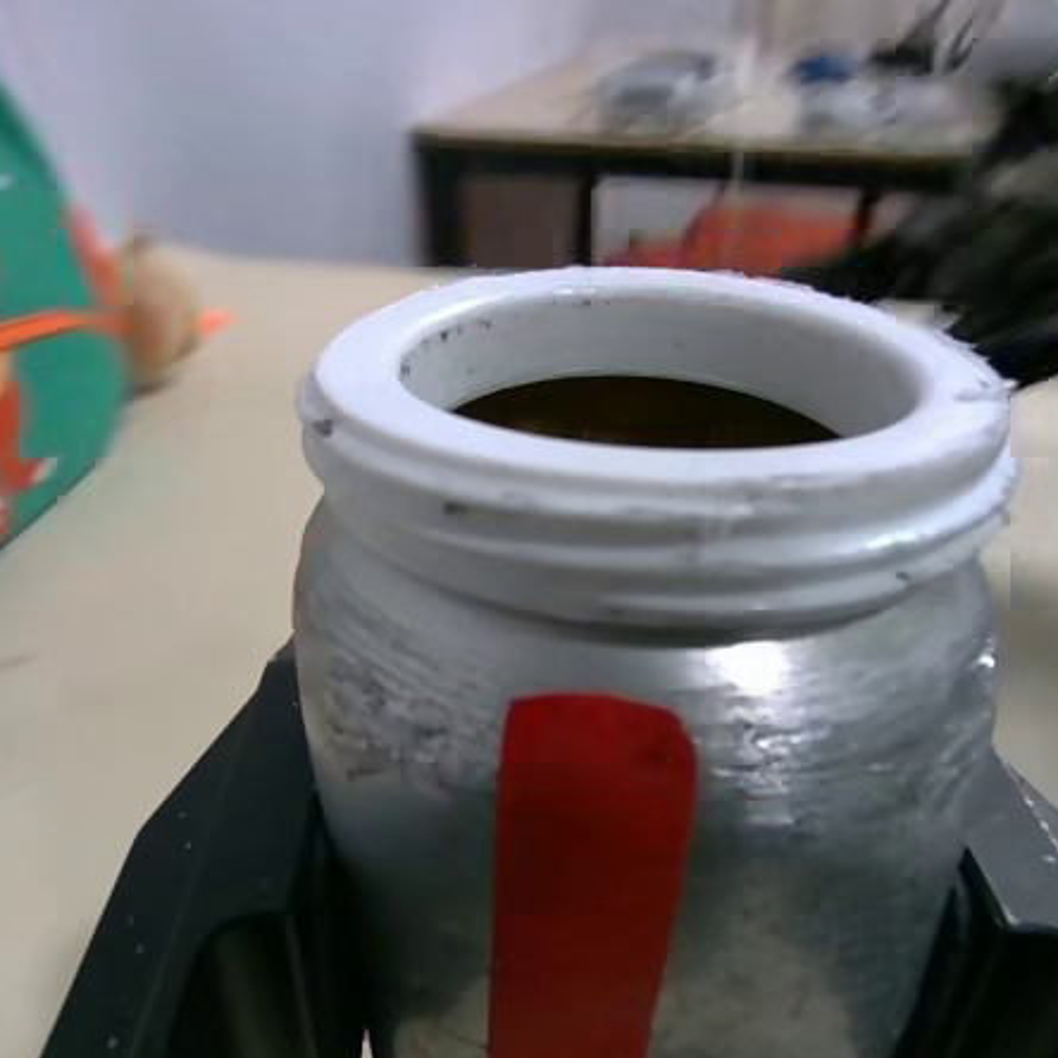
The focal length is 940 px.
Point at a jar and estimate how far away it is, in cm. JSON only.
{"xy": [649, 704], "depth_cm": 5.3}
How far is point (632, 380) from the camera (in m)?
0.073
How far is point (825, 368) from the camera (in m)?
0.067
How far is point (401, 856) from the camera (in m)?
0.059
